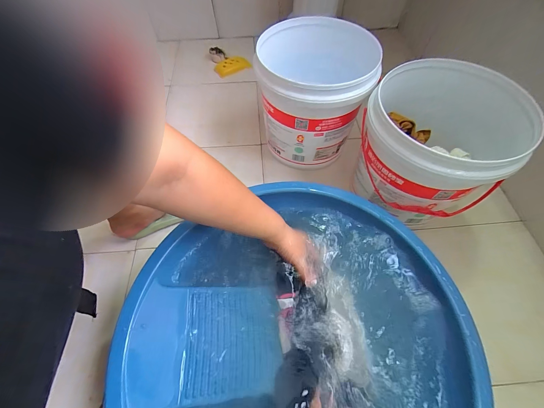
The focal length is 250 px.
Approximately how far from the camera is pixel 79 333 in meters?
0.498

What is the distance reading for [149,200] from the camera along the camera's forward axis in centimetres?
29.0

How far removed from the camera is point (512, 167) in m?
0.376

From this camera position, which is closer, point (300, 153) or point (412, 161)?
point (412, 161)

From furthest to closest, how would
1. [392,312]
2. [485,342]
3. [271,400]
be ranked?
[485,342], [392,312], [271,400]

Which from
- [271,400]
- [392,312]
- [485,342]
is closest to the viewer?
[271,400]

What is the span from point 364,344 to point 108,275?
53.5cm

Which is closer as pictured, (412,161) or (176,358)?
(176,358)

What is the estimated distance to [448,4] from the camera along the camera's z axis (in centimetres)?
100.5

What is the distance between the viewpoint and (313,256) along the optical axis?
0.438 m

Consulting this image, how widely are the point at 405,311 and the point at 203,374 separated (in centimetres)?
31.6

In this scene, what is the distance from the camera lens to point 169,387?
0.338 m

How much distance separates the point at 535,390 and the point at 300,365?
43.6 cm

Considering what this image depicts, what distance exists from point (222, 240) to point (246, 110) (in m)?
0.529

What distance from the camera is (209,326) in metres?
0.385

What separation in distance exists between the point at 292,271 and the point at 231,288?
0.107 m

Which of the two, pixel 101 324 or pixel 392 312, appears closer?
pixel 392 312

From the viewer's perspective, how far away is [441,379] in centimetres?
34.3

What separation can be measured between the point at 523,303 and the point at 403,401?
1.265 feet

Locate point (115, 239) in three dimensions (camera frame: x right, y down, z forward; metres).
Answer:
(-0.366, 0.083, 0.584)

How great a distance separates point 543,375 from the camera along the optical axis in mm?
448

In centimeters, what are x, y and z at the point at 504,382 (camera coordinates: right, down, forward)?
(41.4, 31.7, 44.6)

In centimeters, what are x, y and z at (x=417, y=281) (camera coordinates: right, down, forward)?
(23.2, 12.5, 40.1)
